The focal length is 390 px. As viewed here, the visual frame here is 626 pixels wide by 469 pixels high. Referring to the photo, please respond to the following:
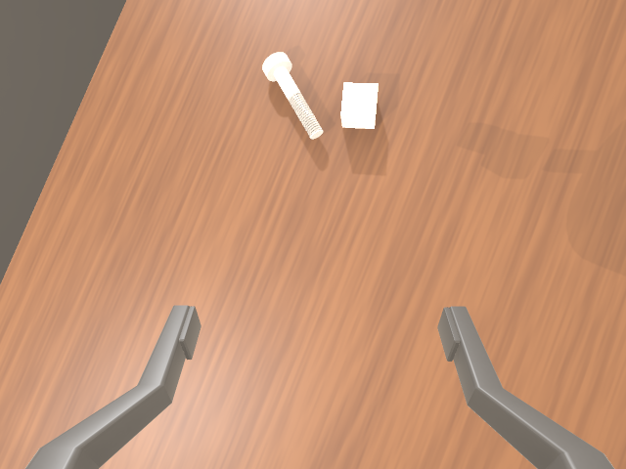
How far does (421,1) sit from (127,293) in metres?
0.34

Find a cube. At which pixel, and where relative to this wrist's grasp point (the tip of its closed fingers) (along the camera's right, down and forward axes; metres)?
[359,106], offset (0.032, -0.124, 0.152)

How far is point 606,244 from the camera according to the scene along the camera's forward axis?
0.28m

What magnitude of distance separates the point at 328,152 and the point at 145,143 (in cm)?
15.9

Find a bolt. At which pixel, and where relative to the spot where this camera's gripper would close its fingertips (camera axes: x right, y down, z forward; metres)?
(281, 73), offset (-0.027, -0.156, 0.172)

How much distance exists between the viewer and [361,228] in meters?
0.30

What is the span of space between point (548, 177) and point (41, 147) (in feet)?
2.36

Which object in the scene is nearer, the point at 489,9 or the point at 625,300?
the point at 625,300

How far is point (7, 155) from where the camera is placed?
1.921 feet

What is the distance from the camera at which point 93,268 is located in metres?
0.33

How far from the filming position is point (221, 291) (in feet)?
1.02

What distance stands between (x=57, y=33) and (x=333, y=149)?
0.55 meters

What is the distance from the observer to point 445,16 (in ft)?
1.02

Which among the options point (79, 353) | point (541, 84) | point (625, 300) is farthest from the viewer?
point (79, 353)

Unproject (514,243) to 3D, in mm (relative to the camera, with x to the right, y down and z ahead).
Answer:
(151, 7, 288)

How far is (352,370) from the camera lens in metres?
0.29

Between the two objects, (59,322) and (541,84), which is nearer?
(541,84)

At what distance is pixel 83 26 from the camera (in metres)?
0.62

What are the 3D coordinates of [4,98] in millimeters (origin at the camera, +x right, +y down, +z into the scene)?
(-440, -194, 550)
